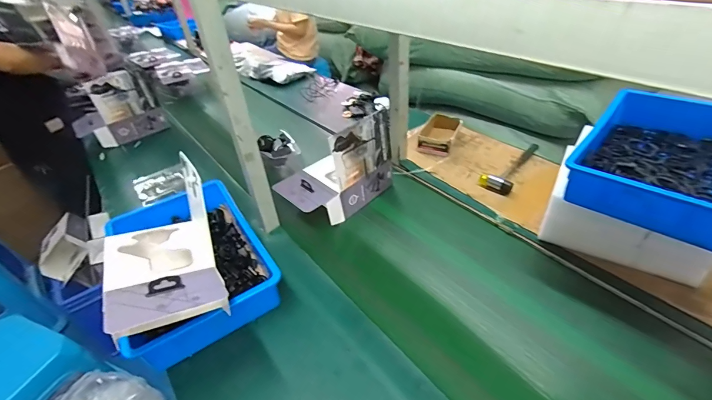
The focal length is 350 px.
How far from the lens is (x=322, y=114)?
5.338 ft

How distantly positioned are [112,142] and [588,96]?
2.00m

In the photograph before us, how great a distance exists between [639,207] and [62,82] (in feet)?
6.01

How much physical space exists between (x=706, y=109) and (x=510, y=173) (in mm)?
435

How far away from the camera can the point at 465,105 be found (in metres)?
2.01

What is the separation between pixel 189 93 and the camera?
184.0cm

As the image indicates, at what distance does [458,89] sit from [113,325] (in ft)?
6.43

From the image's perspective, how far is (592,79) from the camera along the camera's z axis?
152.2cm

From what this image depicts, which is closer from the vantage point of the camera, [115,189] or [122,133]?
[115,189]

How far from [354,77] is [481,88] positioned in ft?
3.55

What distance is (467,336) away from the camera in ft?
2.48

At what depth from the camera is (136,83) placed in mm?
1311

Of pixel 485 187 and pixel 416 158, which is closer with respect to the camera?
pixel 485 187

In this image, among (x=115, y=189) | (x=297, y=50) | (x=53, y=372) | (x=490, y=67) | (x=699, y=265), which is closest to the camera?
(x=699, y=265)

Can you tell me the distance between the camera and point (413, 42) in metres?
1.94

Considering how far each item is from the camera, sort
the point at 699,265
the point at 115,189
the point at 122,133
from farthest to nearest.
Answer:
the point at 122,133, the point at 115,189, the point at 699,265

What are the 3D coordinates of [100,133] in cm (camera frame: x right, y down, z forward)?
(-96.3, -25.2, 132.3)

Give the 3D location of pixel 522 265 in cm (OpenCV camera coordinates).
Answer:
(37.2, 14.6, 78.4)

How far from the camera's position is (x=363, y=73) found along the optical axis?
8.694ft

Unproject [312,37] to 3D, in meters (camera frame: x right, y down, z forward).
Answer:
(-0.304, -1.139, 2.467)

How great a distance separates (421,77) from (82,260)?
1.89 metres

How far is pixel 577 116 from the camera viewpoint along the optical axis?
158.7 cm

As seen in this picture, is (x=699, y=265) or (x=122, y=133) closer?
(x=699, y=265)
